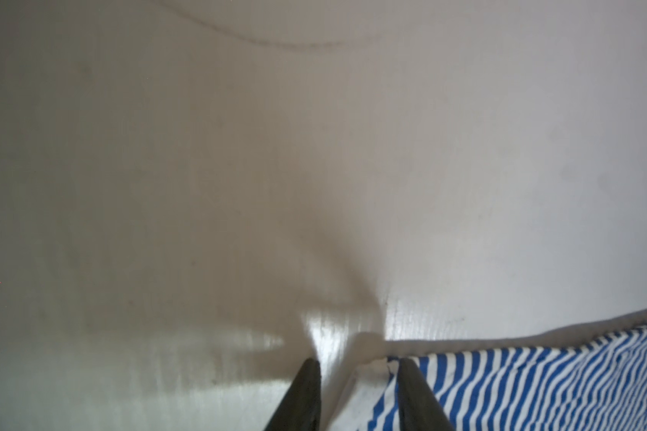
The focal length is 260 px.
In tool coordinates, the vertical delta from the gripper's pointing axis to the striped cloth @ 614,398 is ten centimetres down.
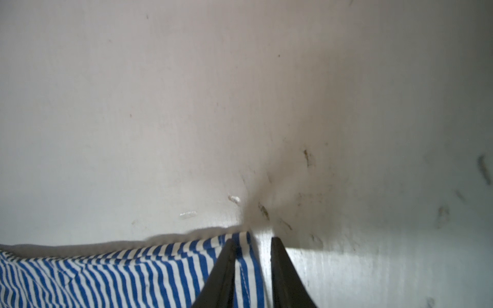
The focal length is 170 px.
In tool coordinates, the vertical delta from the gripper's pointing axis to the striped cloth @ 156,276 is four centimetres down.
